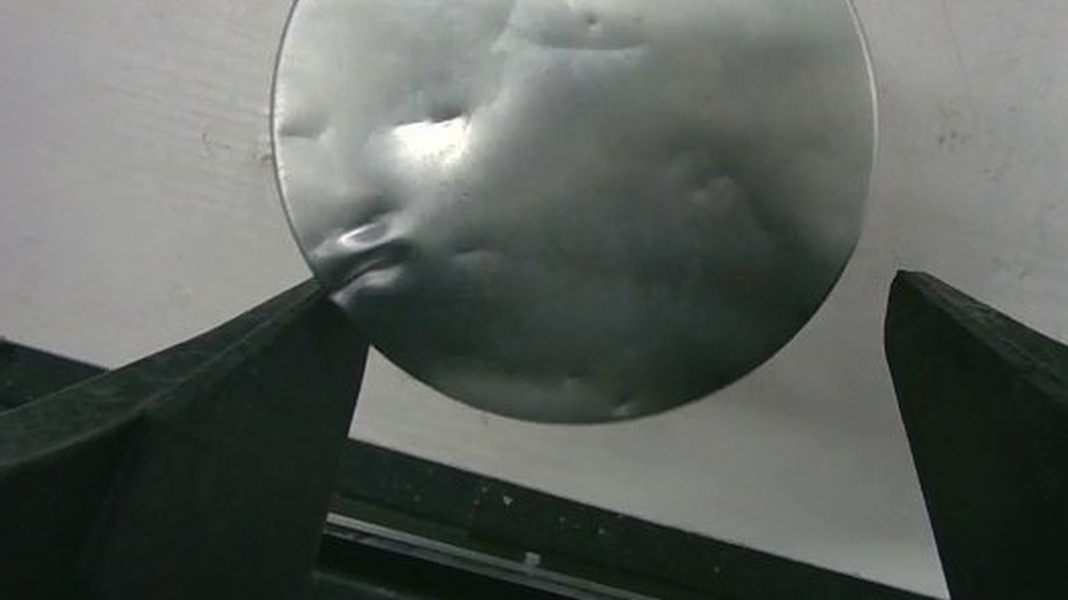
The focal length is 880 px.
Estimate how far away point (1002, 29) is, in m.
0.179
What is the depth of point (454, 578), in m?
0.212
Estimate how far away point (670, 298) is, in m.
0.121
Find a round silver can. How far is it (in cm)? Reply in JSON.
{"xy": [575, 113], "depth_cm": 11.5}
